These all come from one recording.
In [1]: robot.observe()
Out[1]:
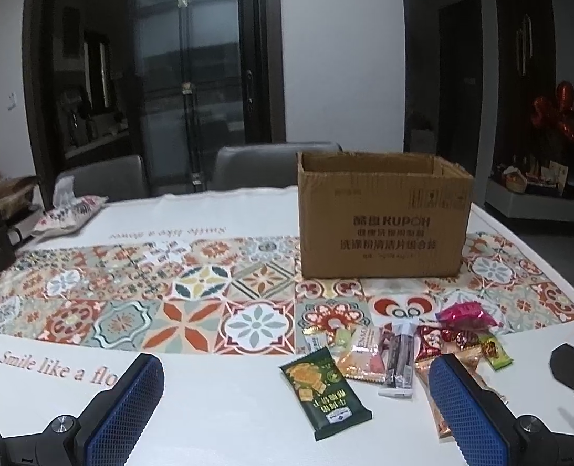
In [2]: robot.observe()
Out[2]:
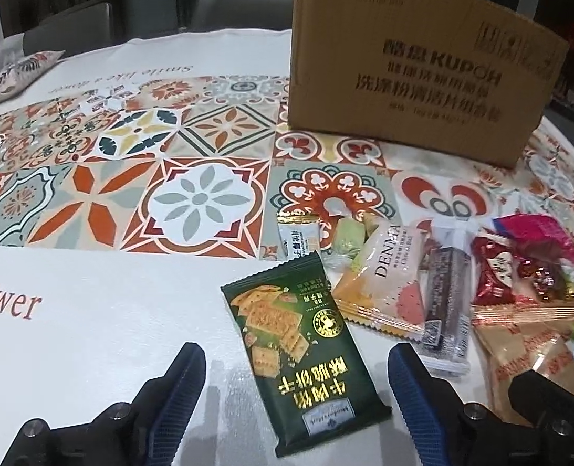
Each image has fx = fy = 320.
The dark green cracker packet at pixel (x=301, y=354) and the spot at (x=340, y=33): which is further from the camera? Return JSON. {"answer": "spot at (x=340, y=33)"}
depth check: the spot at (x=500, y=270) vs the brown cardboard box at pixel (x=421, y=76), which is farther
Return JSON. {"answer": "brown cardboard box at pixel (x=421, y=76)"}
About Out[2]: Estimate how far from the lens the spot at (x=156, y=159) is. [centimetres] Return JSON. {"answer_cm": 24.8}
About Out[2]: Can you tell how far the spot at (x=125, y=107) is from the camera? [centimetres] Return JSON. {"answer_cm": 32.3}
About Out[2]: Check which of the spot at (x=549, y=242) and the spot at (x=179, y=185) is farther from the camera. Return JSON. {"answer": "spot at (x=179, y=185)"}
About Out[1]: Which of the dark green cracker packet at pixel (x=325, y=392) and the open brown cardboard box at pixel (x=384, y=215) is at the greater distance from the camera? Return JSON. {"answer": "open brown cardboard box"}
